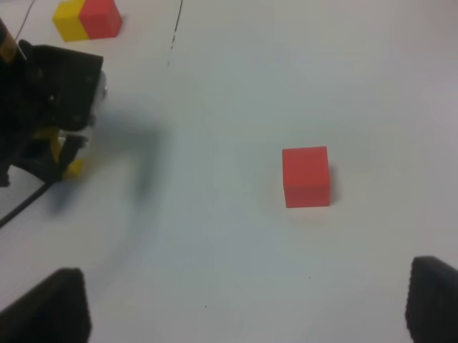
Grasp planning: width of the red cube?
3.6 cm
